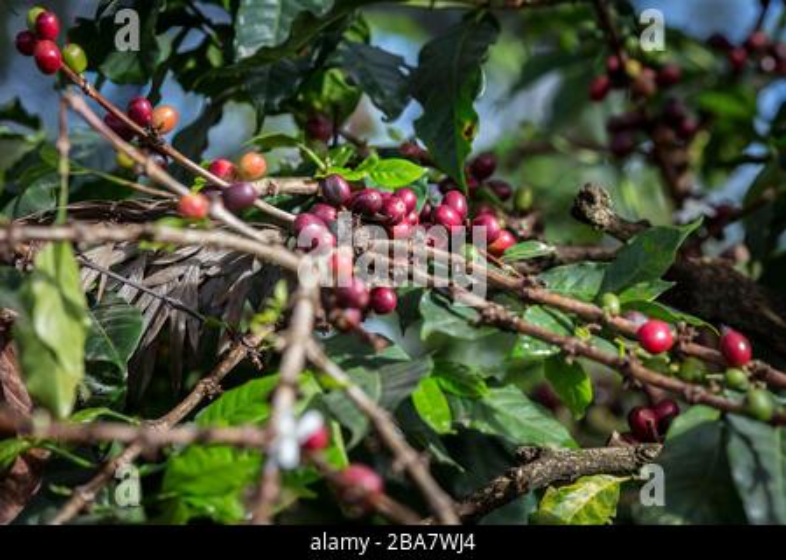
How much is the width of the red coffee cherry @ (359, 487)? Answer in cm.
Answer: 1.5 centimeters
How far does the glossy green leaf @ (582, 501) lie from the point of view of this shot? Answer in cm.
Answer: 66.2 centimeters
